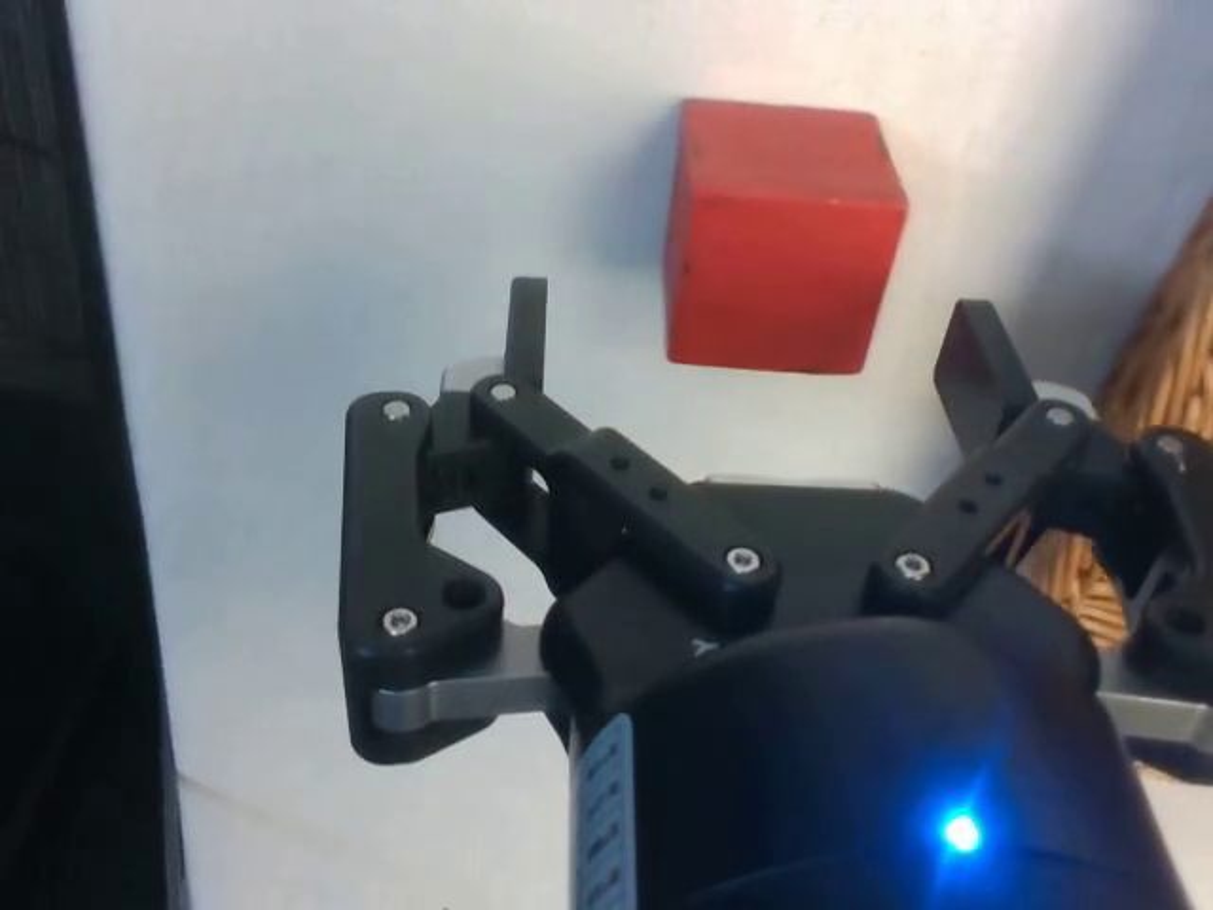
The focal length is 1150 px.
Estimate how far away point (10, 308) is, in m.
1.320
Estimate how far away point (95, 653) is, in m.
1.206
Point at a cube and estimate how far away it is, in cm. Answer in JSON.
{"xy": [789, 207], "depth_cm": 25.8}
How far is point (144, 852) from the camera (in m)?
1.013
